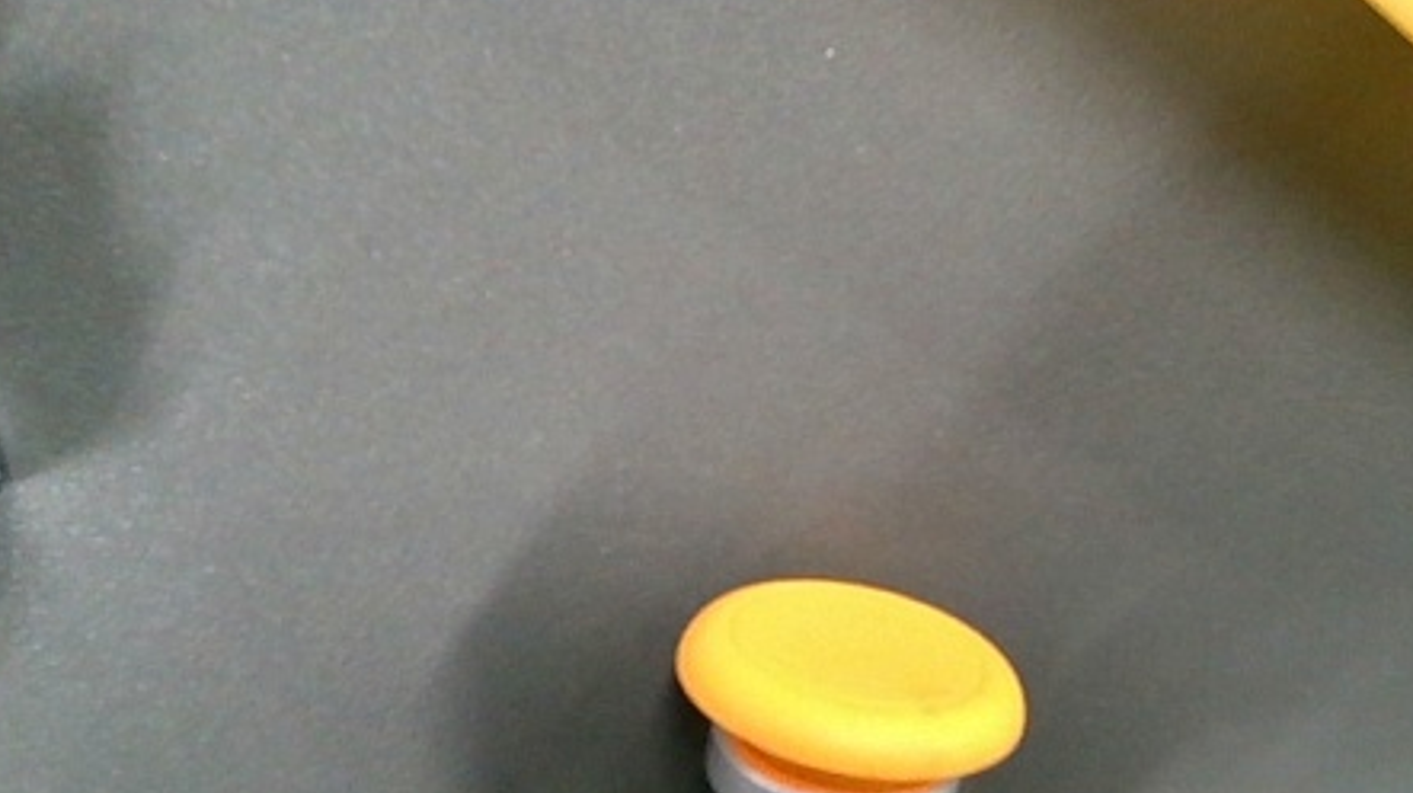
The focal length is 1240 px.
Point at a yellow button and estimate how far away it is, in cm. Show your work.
Position in the image: (845, 679)
Edge pixels: (679, 646), (1024, 715)
Size in the image = sqrt((1024 - 679)**2 + (715 - 646)**2) = 352 px
Actual size ~ 3.8 cm
Depth = focal length * actual size / size in the image = 1240 * 3.8 / 352 = 13.4 cm
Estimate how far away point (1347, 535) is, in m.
0.16
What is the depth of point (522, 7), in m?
0.14
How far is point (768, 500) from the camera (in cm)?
15.3
